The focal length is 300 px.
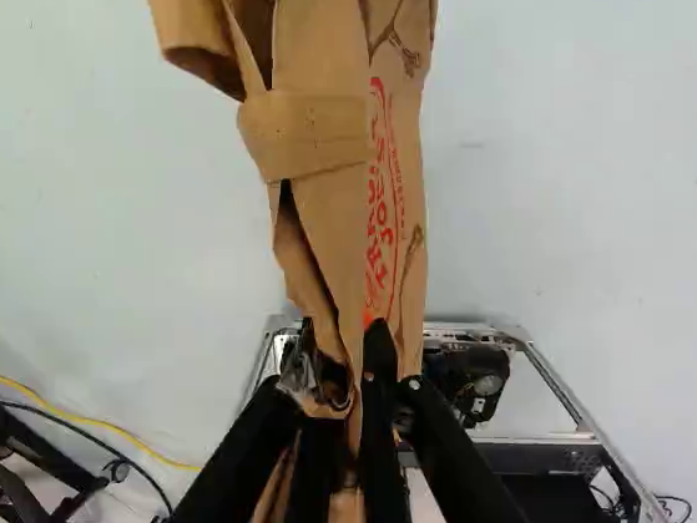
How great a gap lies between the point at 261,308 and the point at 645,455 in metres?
1.315

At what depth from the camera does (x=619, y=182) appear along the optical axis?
1.866 feet

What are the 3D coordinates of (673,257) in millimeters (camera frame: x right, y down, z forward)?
(711, -9, 634)

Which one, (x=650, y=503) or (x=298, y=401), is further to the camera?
(x=650, y=503)

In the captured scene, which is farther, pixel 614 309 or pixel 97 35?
pixel 614 309

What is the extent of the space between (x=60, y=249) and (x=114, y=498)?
3.450 ft

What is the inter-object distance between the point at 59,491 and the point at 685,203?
6.761 ft

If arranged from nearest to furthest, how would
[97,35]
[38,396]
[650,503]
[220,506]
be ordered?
[220,506]
[650,503]
[97,35]
[38,396]

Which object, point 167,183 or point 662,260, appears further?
point 662,260

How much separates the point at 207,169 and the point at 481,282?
0.616m

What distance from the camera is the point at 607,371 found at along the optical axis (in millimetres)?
778

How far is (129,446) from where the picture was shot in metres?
0.927

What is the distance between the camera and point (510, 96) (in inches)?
20.01

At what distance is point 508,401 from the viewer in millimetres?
805

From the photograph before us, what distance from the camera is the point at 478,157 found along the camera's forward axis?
552mm

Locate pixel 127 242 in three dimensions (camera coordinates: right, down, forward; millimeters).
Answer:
(-473, -41, 627)

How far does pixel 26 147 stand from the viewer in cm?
54.0

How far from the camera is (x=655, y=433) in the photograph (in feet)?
2.938

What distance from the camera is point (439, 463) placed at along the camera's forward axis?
100 millimetres

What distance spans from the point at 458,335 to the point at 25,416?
1.295m

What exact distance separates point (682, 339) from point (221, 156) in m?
1.171

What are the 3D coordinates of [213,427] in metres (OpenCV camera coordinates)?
(-0.406, 0.502, 0.886)

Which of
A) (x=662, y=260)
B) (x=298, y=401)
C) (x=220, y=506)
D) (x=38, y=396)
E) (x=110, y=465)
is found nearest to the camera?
(x=220, y=506)
